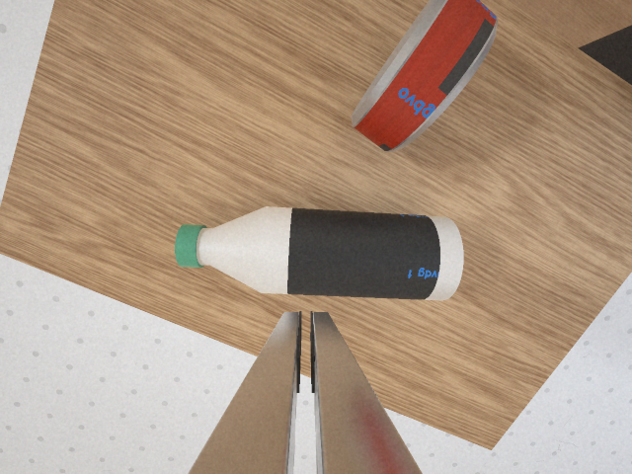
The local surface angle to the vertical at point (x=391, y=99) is 48 deg.
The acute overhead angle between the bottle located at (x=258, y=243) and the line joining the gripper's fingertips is 3 deg.
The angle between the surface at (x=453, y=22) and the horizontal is 15 deg.
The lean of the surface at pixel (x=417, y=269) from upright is 88 deg.
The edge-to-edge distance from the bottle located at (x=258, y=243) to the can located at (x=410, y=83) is 0.04 m.
